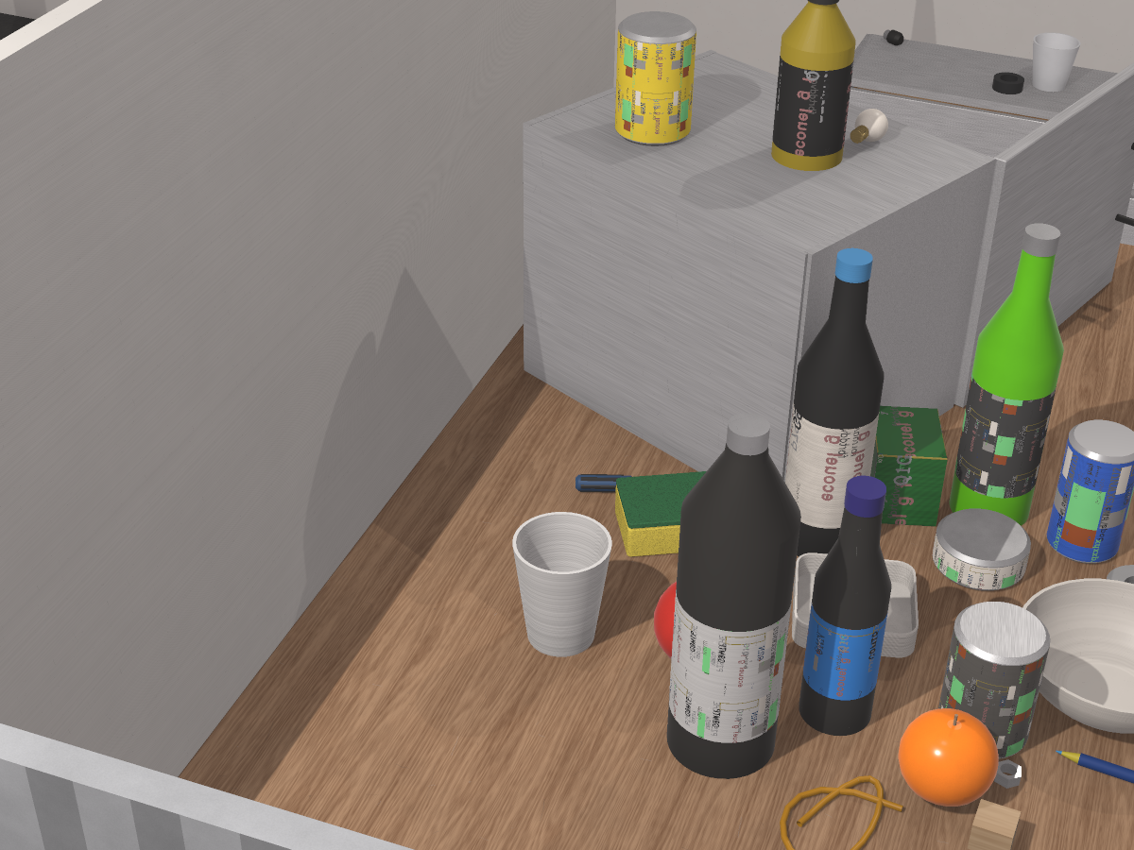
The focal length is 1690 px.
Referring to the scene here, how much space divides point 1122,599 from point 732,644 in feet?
1.339

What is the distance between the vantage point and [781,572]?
123.2 cm

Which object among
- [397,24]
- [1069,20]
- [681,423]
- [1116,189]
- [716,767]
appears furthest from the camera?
[1069,20]

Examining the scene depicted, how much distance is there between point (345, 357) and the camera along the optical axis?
5.240 ft

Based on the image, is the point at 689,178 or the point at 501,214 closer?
the point at 689,178

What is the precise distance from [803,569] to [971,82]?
5.438 feet

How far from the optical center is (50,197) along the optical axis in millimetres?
1105

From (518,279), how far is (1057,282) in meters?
0.621

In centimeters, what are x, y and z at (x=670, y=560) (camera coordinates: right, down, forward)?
(9.6, 12.5, 156.1)

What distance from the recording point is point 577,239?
5.479ft

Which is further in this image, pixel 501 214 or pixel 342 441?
pixel 501 214

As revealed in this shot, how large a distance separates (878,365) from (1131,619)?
30.8 cm

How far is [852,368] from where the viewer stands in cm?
145.1

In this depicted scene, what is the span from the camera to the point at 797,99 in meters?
1.552

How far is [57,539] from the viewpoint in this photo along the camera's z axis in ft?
3.927

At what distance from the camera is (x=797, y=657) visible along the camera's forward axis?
1.455 m

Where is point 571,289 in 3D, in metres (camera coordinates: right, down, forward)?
(0.004, -0.137, 1.709)

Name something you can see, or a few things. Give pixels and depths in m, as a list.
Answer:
- block [993,827]: 1.266 m
- can [997,670]: 1.300 m
